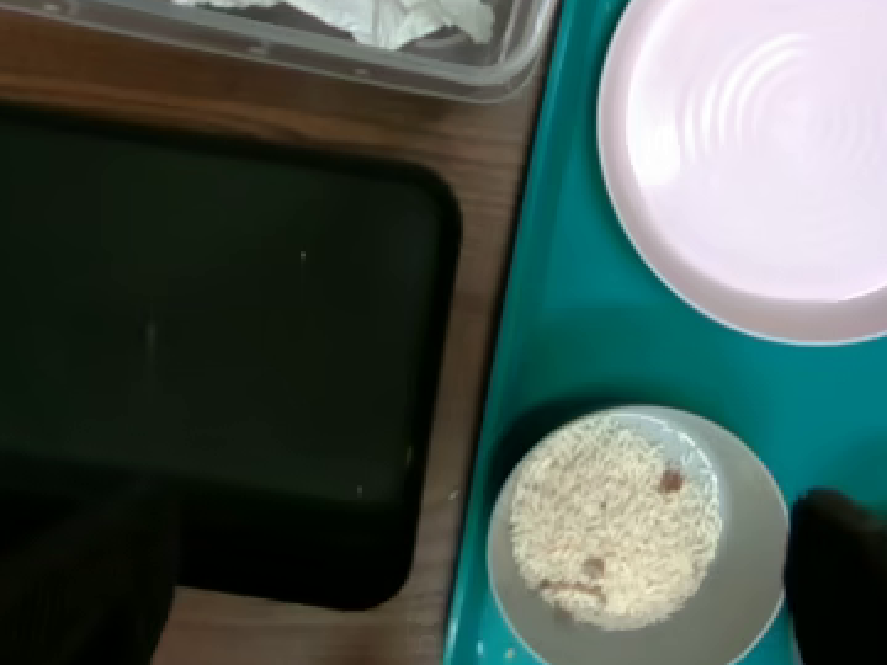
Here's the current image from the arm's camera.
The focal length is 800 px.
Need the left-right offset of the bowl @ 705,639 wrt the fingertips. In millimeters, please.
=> Should be 92 mm right.
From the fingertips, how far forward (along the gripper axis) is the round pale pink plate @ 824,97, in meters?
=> Looks like 0.259 m.
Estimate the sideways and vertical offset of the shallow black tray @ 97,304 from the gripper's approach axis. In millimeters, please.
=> Move 171 mm left and 110 mm down.
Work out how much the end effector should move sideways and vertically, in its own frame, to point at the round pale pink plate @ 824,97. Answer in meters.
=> Go 0.144 m right and 0.023 m down.
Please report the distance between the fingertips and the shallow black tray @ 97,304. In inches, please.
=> Distance is 12.2 in.
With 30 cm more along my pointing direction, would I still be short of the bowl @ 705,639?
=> no
